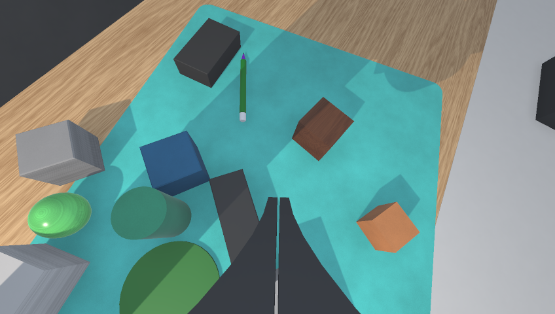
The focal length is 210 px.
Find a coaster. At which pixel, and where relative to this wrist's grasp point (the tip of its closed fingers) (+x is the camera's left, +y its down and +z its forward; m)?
(169,280), offset (0.111, 0.105, 0.137)

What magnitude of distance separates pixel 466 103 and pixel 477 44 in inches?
5.91

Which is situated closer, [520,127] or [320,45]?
[320,45]

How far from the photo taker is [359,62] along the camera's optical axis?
349mm

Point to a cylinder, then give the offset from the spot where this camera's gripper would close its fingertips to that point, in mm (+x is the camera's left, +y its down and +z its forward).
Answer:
[149,214], offset (104, 26, 92)

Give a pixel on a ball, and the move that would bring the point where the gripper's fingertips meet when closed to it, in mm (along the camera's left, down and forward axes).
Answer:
[59,215], offset (200, 32, 114)

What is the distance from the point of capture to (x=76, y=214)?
0.664ft

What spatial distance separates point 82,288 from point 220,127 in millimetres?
220

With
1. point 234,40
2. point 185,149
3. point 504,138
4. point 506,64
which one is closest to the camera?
point 185,149

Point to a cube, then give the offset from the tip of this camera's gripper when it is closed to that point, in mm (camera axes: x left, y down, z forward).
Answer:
(174, 164), offset (104, -14, 132)

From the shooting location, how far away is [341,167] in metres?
0.282

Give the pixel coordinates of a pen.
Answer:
(243, 89)

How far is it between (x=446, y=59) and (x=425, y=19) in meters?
0.100

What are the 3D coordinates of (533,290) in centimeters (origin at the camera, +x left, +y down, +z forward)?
(-105.4, 55.2, 86.5)

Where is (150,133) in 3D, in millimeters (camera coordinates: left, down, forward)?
(163, -30, 269)

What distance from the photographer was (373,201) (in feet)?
0.889

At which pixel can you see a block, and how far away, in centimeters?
(234, 210), 22.1 centimeters

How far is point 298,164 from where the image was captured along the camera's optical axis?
27.7 cm

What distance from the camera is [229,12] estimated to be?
13.98 inches

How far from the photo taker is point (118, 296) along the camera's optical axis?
0.209 m

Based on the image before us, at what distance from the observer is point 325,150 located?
249mm

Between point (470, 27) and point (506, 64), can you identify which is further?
point (506, 64)

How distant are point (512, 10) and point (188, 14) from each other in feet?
7.622
